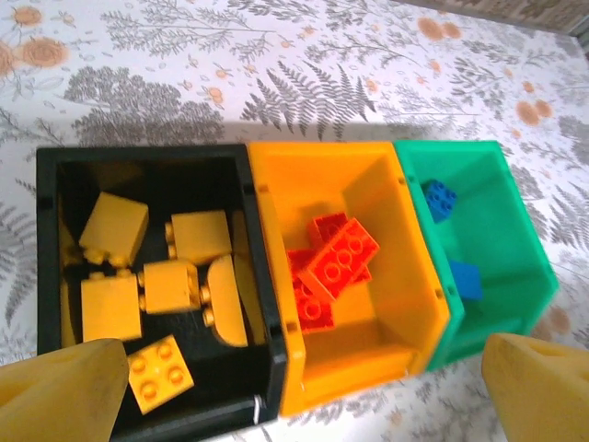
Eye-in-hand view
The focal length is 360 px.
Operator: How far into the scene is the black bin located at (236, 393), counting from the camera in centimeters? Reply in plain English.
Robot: By my estimate, the black bin located at (236, 393) is 23.5 centimeters from the camera.
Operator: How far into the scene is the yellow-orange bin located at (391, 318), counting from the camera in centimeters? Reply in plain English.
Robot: By my estimate, the yellow-orange bin located at (391, 318) is 29.6 centimeters from the camera.
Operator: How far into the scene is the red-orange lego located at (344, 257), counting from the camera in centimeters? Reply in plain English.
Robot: By my estimate, the red-orange lego located at (344, 257) is 27.6 centimeters from the camera.
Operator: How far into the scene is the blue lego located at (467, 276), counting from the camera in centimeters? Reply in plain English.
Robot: By my estimate, the blue lego located at (467, 276) is 32.1 centimeters from the camera.
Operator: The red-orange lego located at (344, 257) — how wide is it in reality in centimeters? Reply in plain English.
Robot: A gripper closing on the red-orange lego located at (344, 257) needs an opening of about 3.4 centimeters.
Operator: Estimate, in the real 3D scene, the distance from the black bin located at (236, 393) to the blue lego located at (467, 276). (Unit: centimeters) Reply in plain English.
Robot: The distance of the black bin located at (236, 393) from the blue lego located at (467, 276) is about 22.1 centimeters.
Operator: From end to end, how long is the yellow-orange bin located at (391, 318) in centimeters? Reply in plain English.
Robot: Physically, the yellow-orange bin located at (391, 318) is about 18.0 centimeters in length.
